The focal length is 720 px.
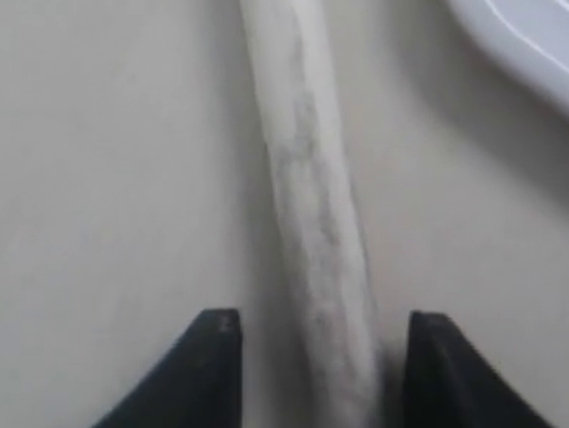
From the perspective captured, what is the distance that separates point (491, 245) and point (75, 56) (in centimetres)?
8.0

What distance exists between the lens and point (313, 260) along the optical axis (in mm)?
118

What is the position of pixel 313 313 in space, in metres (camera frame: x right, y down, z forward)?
(0.005, 0.016, 0.118)

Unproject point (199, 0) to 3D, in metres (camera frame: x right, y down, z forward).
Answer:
(-0.015, -0.038, 0.129)

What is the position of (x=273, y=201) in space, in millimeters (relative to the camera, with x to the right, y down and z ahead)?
(-2, -2, 128)

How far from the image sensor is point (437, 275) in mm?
127

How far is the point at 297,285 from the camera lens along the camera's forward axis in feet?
0.39

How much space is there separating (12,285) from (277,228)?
4.6 cm

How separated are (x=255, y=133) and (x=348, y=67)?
0.067 ft

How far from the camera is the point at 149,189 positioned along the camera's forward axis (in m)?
0.13

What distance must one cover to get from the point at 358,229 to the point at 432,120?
2.4 centimetres

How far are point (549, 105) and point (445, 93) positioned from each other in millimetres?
18

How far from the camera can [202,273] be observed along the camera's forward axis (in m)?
0.13

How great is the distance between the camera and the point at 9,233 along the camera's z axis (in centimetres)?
12.9

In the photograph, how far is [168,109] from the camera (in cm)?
12.9

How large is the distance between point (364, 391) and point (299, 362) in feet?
0.05

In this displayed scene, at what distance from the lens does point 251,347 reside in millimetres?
127

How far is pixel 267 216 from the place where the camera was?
0.13 metres
